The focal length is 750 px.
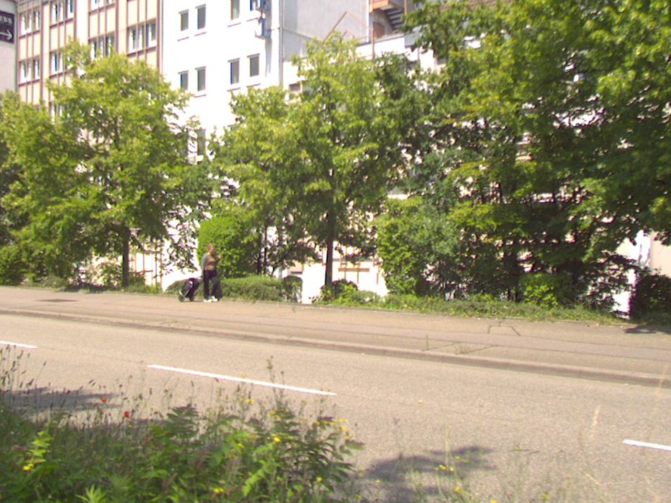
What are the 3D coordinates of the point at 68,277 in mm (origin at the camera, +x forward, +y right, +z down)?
(28055, -10220, 954)

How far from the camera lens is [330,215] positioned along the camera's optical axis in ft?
66.9

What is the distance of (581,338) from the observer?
13266 mm

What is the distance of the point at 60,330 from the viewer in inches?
590

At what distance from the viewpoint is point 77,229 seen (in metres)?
24.7

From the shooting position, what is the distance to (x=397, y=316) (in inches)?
679

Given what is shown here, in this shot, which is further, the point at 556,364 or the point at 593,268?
the point at 593,268

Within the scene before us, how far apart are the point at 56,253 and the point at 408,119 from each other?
14.0 m

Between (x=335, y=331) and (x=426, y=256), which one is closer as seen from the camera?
(x=335, y=331)

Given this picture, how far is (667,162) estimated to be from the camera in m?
12.9

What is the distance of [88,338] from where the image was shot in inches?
537

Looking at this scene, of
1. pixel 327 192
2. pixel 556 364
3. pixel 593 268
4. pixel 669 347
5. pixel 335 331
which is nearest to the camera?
pixel 556 364

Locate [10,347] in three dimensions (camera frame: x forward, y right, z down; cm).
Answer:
(1178, -523, 151)

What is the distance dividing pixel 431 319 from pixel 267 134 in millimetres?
6968

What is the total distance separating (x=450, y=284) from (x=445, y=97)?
445 cm

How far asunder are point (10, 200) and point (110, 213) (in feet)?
15.5

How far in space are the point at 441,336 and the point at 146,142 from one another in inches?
531

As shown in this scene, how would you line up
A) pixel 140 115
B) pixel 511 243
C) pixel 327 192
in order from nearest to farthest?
pixel 511 243, pixel 327 192, pixel 140 115

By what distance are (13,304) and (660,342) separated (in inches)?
651

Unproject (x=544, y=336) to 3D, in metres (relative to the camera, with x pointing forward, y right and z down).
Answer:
(13.55, 3.59, 1.43)

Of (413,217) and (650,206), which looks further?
(413,217)

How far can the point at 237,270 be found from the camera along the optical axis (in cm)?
2194

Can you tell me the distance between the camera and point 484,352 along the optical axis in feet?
38.4
